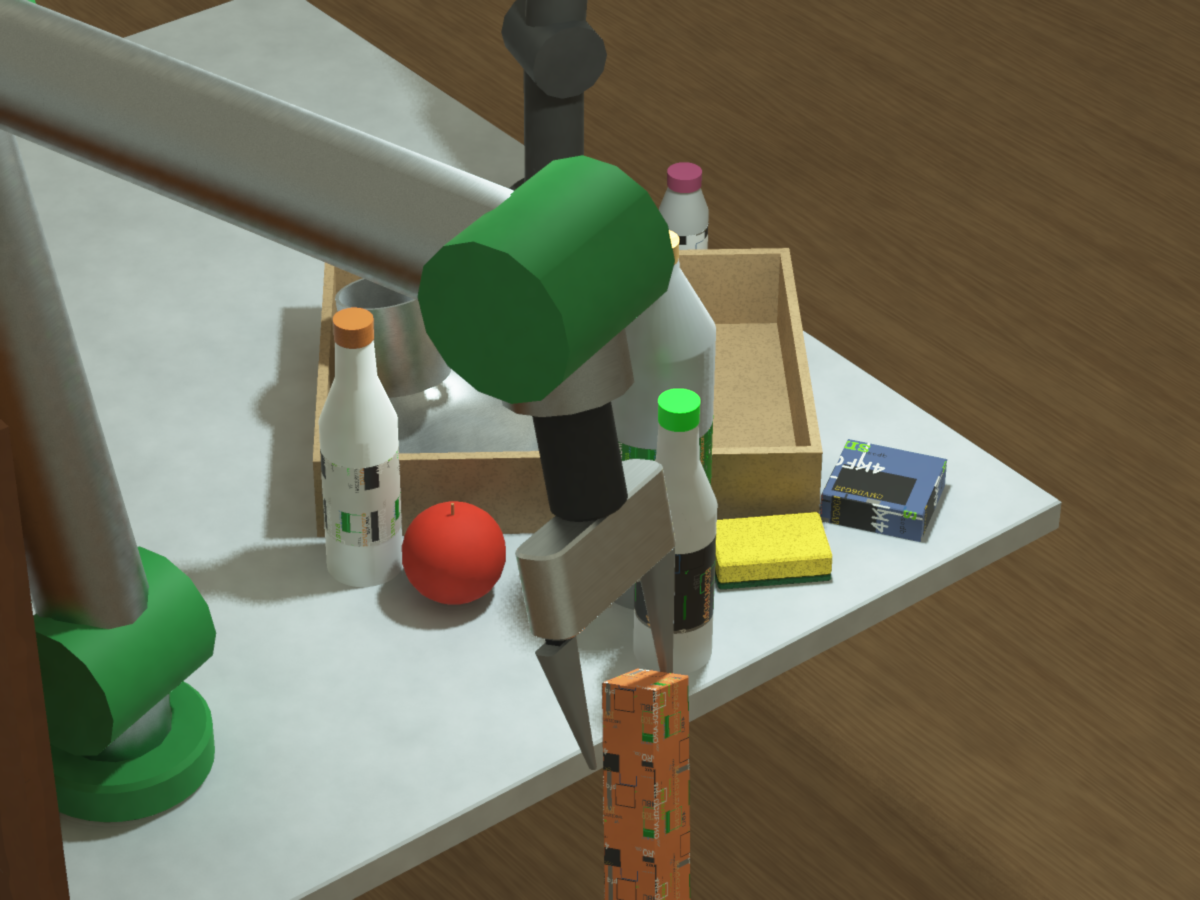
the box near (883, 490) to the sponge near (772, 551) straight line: 12 cm
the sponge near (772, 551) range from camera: 242 cm
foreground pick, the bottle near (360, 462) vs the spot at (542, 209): the spot at (542, 209)
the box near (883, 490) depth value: 248 cm
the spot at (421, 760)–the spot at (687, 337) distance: 36 cm
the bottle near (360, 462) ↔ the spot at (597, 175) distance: 60 cm
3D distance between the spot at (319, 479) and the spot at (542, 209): 71 cm
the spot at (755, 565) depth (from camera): 241 cm
